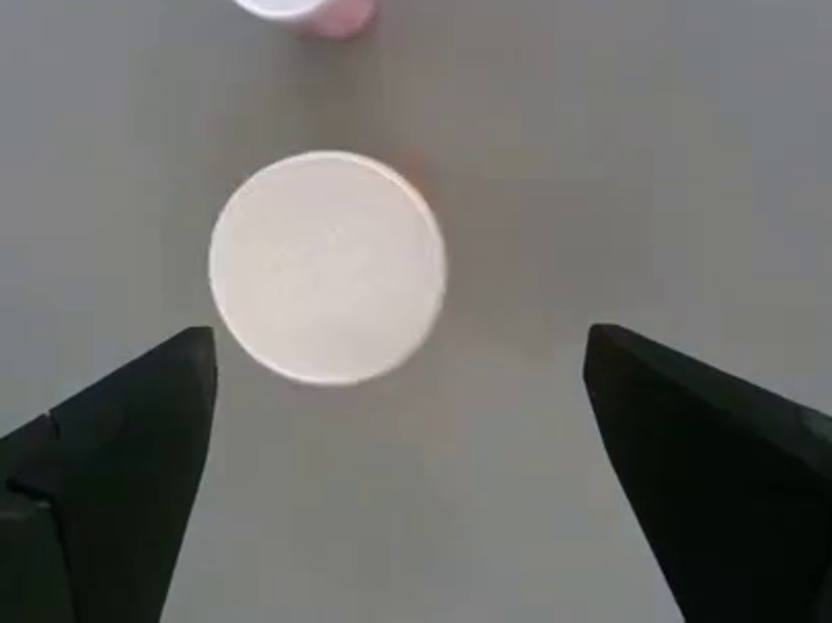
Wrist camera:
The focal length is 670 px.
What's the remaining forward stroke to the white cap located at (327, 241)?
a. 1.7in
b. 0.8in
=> b
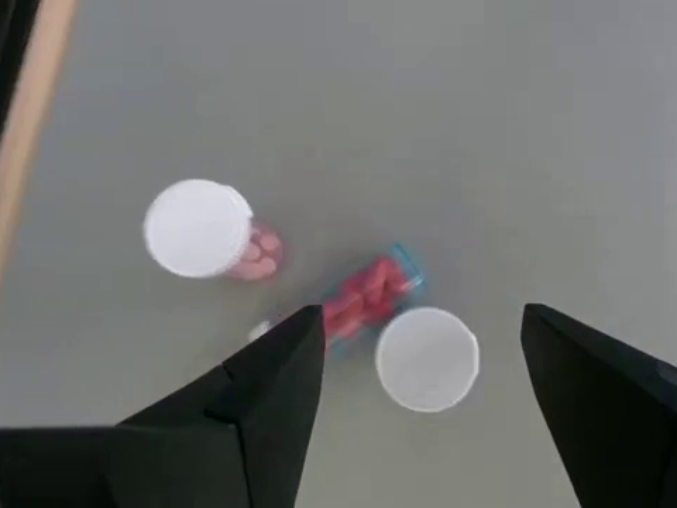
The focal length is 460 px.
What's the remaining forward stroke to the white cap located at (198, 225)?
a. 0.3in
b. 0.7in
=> b
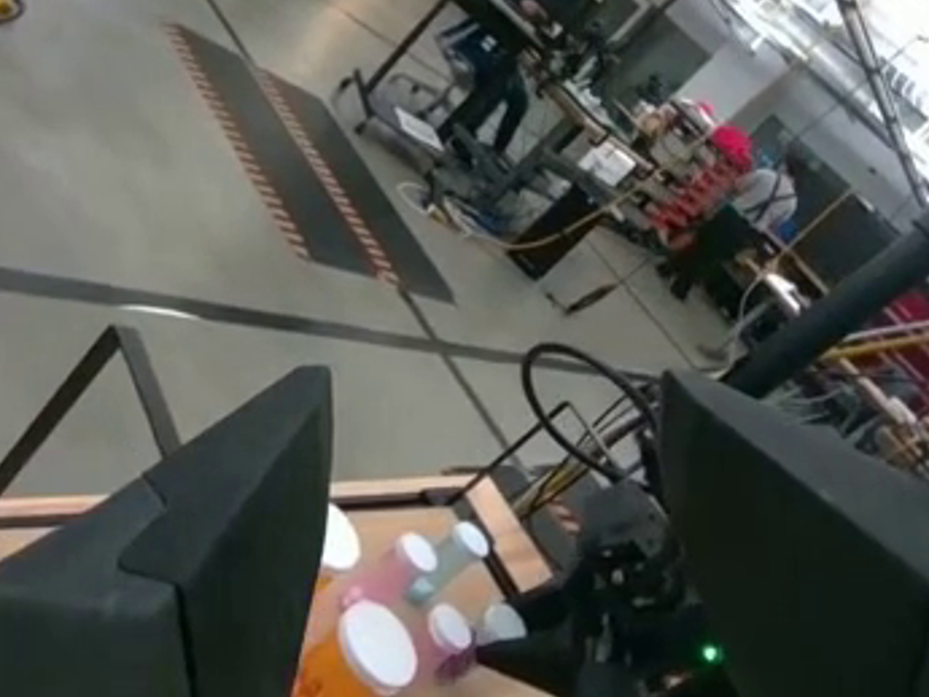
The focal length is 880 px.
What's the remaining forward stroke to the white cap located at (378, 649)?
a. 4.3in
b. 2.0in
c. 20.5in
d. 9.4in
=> d
